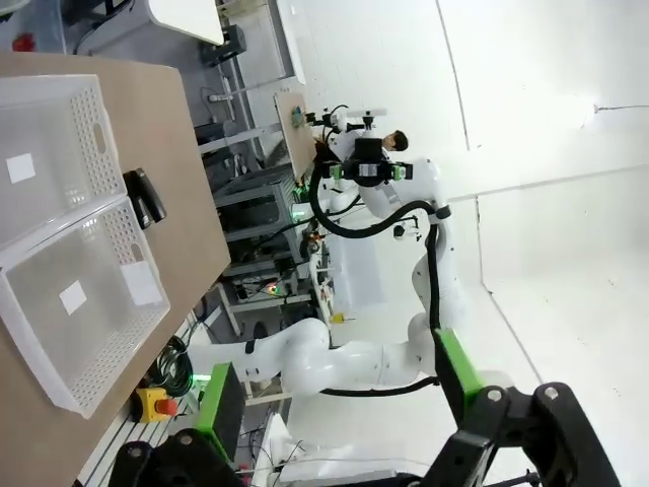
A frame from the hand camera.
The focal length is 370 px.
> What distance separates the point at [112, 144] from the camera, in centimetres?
Its depth is about 50.5 centimetres.
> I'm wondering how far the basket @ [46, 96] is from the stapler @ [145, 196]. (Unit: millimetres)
They're about 283 millimetres apart.
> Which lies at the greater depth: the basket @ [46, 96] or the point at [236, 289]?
The point at [236, 289] sits farther back.
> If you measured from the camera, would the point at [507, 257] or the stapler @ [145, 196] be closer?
The stapler @ [145, 196] is in front.
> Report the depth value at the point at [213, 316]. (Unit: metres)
Close to 2.665 metres.
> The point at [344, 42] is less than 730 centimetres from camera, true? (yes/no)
Yes.
